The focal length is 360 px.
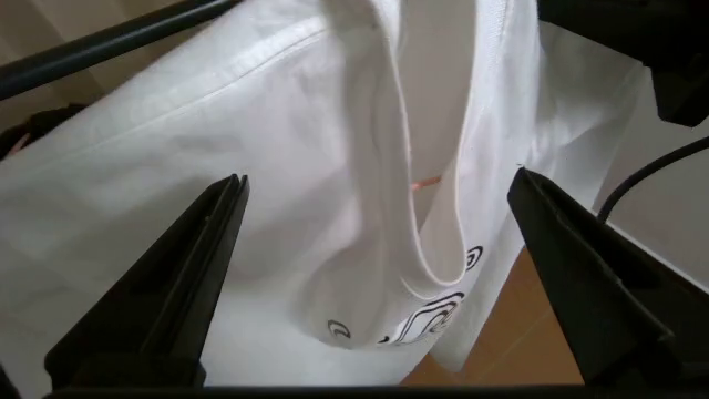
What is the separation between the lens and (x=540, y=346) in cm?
125.1

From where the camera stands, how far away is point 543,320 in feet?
4.27

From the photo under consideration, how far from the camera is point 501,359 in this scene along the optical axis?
1236 mm

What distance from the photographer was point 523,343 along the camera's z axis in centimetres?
126.1
